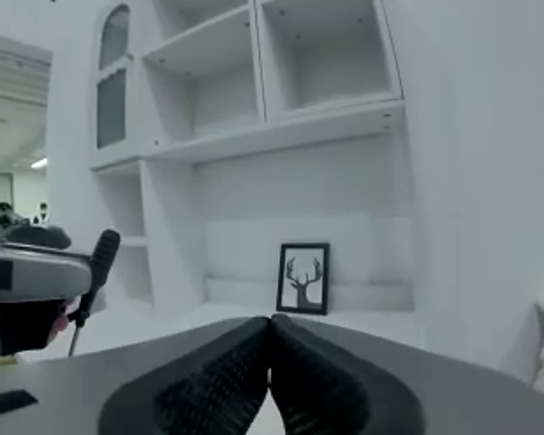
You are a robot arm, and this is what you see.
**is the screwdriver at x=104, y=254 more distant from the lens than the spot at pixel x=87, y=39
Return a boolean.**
False

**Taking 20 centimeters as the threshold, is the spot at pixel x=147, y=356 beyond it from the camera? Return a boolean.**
False

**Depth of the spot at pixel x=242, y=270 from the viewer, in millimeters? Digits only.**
930

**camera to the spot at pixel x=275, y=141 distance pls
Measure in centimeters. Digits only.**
72.2

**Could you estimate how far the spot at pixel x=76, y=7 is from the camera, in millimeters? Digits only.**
1280

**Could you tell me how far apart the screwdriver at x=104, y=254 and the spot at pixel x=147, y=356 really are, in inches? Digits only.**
4.9

